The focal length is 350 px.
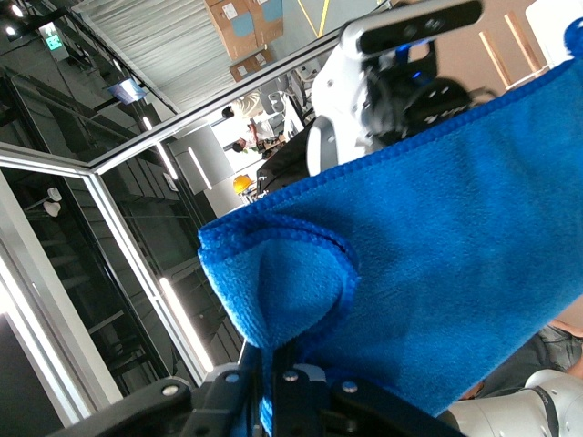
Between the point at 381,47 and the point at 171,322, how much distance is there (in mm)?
1230

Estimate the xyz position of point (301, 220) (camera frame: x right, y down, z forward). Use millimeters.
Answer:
(4, 0, 174)

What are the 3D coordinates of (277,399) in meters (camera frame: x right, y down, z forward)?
(-0.005, 0.051, 0.100)

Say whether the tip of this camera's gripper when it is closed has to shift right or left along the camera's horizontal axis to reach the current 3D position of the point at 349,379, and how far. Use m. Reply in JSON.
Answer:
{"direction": "right", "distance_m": 0.029}

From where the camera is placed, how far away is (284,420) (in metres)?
0.088

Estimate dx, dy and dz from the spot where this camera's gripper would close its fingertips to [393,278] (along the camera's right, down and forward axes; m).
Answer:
(0.058, -0.032, 0.003)

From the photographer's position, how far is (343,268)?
15.0 cm

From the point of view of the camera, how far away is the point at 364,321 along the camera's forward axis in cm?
14.5

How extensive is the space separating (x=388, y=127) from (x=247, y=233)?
0.125 meters

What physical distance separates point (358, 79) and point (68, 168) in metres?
1.049

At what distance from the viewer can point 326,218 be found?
18.8 cm

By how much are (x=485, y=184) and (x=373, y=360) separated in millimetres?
127

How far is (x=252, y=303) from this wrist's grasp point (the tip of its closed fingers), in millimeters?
40

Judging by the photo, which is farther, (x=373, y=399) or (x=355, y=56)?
(x=355, y=56)

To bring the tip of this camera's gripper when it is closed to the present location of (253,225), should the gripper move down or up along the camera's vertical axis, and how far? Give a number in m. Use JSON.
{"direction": "up", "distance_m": 0.057}

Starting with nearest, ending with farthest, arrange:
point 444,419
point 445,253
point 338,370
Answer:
point 338,370 < point 445,253 < point 444,419

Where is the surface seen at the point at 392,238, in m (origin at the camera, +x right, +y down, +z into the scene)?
(0.053, 0.010, 0.191)

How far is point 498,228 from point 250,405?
16.9 centimetres

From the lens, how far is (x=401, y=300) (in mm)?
157

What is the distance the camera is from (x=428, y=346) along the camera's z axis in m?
0.160

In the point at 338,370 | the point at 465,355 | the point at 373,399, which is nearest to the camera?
the point at 373,399

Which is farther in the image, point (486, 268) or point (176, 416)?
point (486, 268)

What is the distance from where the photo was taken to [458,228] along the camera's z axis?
200 mm

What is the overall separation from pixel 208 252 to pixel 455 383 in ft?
0.410

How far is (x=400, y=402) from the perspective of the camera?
101 mm

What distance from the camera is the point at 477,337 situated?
0.573 ft

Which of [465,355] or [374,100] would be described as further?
[374,100]
